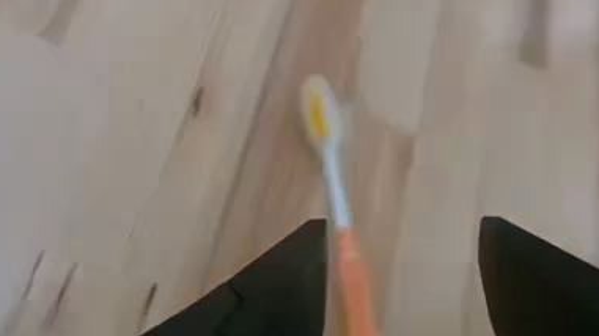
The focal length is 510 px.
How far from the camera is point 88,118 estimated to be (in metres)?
0.189

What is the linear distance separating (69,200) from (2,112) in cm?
3.6

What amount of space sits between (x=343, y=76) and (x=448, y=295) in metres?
0.114

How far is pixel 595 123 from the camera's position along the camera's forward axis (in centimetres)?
31.0

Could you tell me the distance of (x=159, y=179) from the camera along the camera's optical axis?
194 millimetres

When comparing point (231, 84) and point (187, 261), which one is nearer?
point (187, 261)

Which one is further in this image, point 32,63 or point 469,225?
point 469,225

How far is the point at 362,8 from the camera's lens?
25.1 centimetres

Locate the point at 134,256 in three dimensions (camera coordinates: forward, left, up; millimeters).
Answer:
(185, 56, -30)

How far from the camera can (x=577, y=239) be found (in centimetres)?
27.7

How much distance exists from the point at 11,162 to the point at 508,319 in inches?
6.29

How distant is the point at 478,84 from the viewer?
273mm

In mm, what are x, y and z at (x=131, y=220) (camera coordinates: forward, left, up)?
(187, 58, -18)

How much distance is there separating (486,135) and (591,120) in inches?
3.89

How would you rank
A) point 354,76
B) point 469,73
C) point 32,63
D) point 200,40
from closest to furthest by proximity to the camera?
point 32,63, point 200,40, point 354,76, point 469,73

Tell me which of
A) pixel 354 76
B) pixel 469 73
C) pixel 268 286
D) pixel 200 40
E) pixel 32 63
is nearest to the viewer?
pixel 268 286

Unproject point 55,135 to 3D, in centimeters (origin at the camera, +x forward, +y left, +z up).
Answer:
(18.4, 8.2, 1.1)

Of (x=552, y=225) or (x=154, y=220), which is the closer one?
(x=154, y=220)

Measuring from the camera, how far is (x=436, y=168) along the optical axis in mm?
247

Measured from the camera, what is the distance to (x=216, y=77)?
0.212 metres

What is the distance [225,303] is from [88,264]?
125mm

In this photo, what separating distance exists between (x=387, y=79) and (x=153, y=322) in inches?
5.86

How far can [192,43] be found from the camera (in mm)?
211
